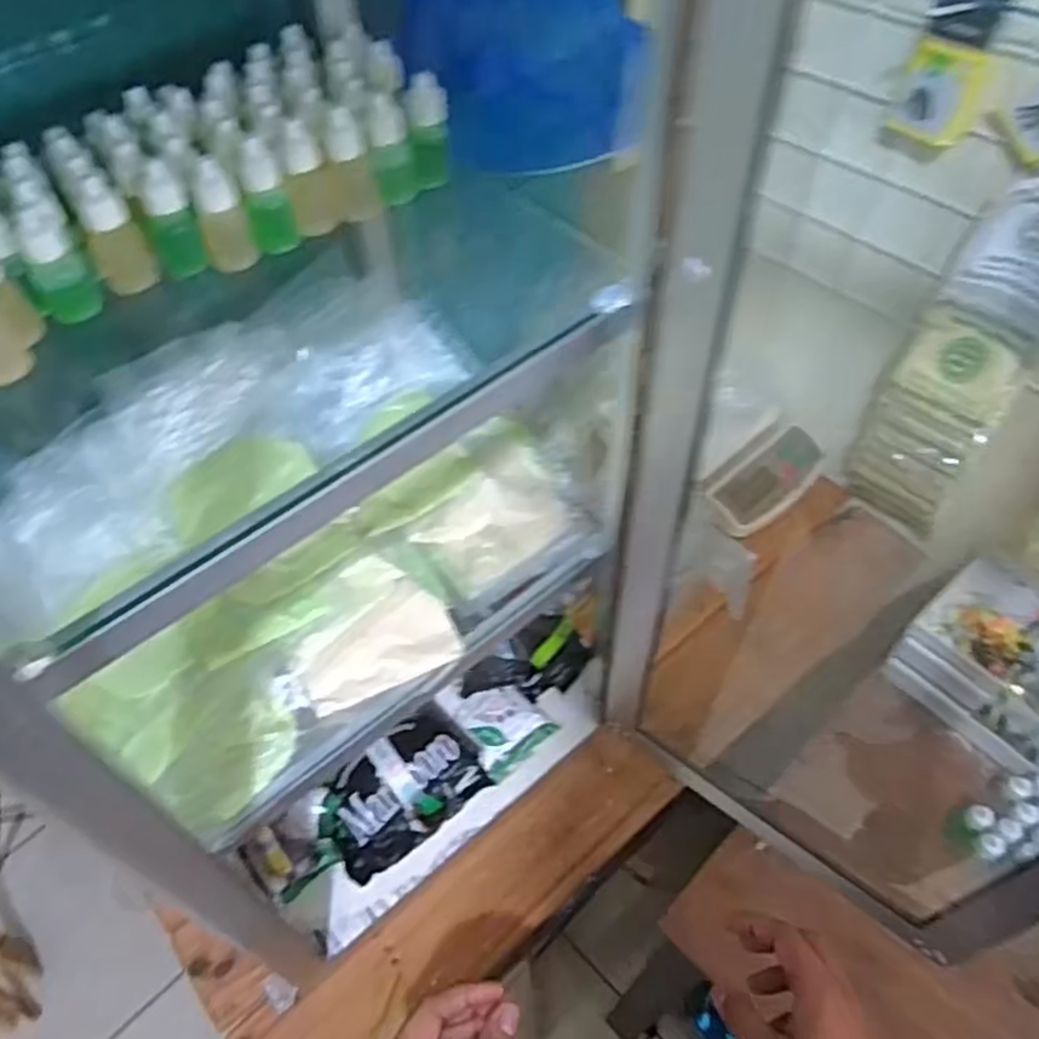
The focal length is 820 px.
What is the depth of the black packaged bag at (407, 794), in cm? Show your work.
Edge pixels: (329, 851), (469, 738)
Actual size ~ 14.2 cm
Apparent size = sqrt((469 - 329)**2 + (851 - 738)**2) = 180 px
Depth = focal length * actual size / apparent size = 820 * 14.2 / 180 = 64.7 cm
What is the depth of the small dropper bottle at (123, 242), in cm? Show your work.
Edge pixels: (84, 178), (139, 293)
Actual size ~ 6.4 cm
Apparent size = sqrt((139 - 84)**2 + (293 - 178)**2) = 127 px
Depth = focal length * actual size / apparent size = 820 * 6.4 / 127 = 41.3 cm
